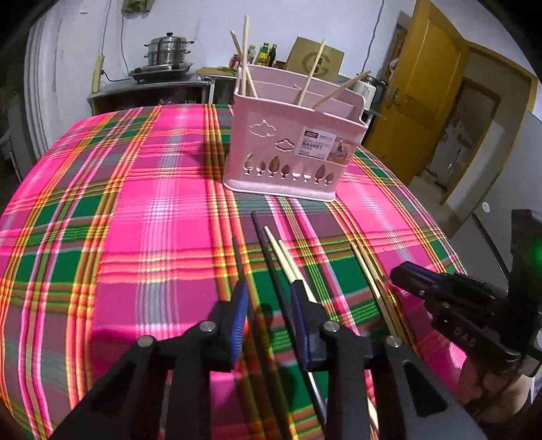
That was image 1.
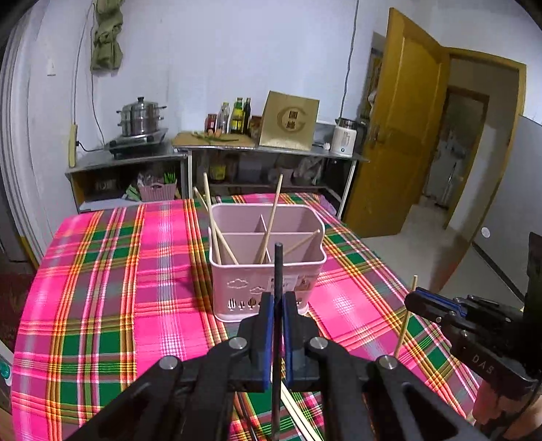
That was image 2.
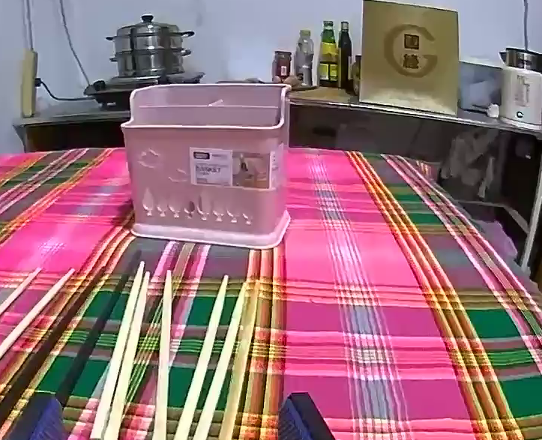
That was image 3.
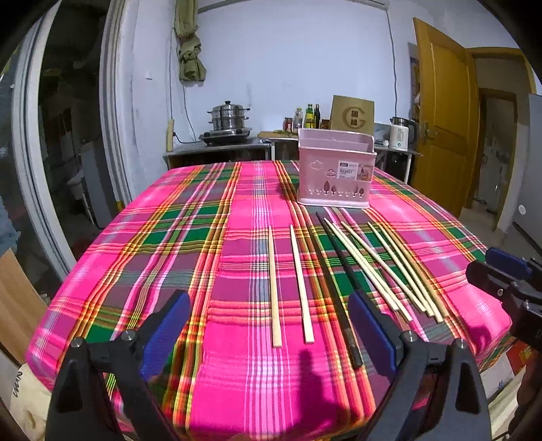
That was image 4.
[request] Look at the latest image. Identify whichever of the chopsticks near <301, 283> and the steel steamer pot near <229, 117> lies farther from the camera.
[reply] The steel steamer pot.
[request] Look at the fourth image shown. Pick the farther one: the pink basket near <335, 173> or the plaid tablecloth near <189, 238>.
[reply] The pink basket.
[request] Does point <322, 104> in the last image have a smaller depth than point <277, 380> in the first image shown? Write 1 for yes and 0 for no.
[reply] 0
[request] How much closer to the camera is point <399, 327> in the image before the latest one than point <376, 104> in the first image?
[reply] 739 mm.
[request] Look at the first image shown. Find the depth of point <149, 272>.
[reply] 147 mm.
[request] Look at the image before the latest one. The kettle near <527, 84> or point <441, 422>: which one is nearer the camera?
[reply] Point <441, 422>.
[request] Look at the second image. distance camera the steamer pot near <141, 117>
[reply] 993 mm.
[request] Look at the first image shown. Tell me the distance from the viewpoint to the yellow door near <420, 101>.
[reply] 1056 mm.
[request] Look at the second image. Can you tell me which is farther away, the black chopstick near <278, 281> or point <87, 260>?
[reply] Point <87, 260>.
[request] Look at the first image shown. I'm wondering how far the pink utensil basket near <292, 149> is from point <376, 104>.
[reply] 1333 mm.
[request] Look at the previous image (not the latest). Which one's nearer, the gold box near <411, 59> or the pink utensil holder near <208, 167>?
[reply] The pink utensil holder.
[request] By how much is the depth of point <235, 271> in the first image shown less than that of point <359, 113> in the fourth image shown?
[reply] 904 mm.
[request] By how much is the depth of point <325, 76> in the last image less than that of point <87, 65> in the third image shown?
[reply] 474 mm.
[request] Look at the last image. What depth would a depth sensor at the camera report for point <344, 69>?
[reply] 1247 mm.
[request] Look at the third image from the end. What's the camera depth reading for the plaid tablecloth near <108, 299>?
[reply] 282 mm.
